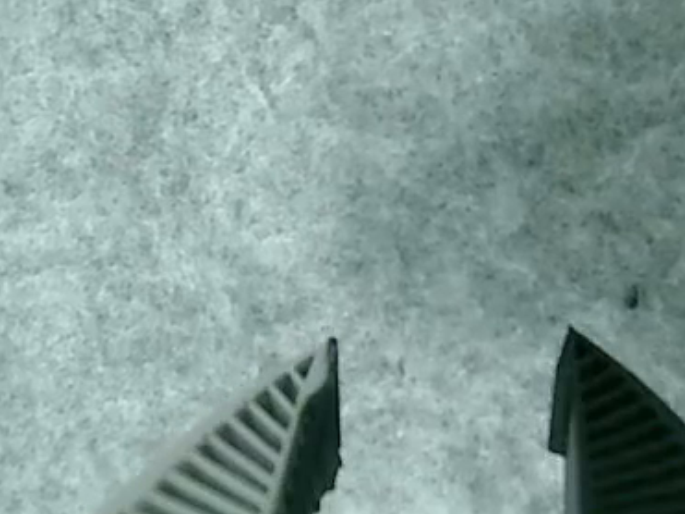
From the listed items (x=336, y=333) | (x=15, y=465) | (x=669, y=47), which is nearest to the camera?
(x=669, y=47)

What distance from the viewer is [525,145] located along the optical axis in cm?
13.9

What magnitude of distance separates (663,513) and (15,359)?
0.128m

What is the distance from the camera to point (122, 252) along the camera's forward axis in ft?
0.531

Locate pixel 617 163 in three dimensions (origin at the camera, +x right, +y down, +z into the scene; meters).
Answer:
(0.046, -0.016, 0.135)

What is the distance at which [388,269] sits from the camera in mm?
147

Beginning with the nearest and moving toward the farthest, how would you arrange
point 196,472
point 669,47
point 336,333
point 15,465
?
point 196,472 → point 669,47 → point 336,333 → point 15,465

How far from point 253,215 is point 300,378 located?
0.044 meters

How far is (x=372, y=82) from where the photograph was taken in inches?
5.72

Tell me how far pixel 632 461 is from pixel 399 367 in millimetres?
58

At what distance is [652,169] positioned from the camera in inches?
5.24

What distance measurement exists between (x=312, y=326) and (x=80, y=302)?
0.151 ft

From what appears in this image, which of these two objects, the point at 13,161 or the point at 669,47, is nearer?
the point at 669,47

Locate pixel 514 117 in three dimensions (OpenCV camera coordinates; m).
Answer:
(0.029, -0.024, 0.139)

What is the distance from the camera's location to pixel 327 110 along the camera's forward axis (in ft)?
0.486

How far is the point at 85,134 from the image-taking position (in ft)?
0.531

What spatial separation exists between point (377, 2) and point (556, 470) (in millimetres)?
87

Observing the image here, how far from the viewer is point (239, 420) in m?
0.108

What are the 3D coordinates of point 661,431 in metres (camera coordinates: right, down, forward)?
(0.039, 0.021, 0.099)

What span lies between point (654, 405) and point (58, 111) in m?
0.119

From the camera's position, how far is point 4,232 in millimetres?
169

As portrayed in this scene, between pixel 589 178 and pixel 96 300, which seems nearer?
pixel 589 178

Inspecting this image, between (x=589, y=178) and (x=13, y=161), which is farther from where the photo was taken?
(x=13, y=161)
